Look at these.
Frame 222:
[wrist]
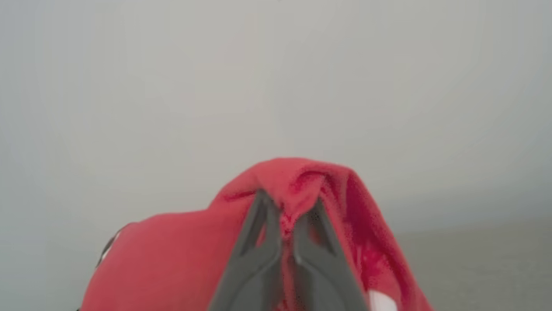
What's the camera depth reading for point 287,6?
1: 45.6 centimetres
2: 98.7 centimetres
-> 1
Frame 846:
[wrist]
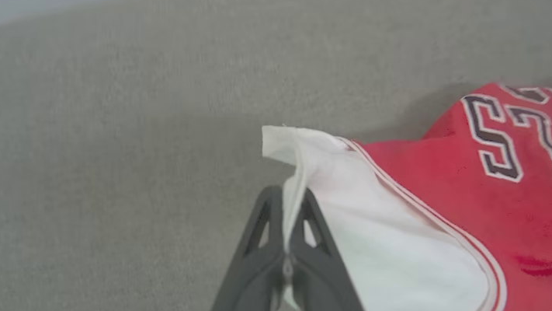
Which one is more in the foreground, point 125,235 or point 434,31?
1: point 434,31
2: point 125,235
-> 2
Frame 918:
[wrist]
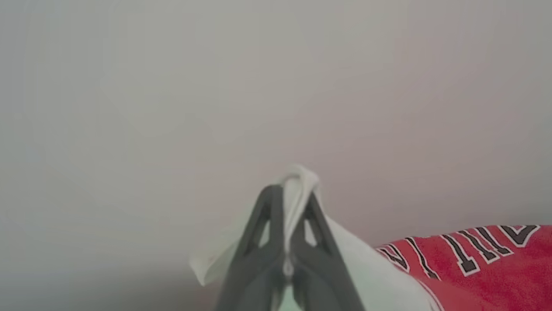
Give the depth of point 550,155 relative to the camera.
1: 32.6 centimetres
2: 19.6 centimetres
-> 1
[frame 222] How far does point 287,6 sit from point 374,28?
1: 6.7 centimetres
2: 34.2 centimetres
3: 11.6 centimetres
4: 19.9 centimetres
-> 3
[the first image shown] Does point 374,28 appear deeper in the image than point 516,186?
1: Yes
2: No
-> 2
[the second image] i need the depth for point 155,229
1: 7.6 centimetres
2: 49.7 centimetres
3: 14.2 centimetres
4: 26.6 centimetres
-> 4
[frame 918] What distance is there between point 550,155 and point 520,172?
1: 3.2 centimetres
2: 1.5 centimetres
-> 1
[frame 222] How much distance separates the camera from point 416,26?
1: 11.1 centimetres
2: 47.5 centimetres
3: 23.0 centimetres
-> 2
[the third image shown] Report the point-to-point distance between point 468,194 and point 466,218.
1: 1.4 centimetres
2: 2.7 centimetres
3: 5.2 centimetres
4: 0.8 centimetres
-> 2
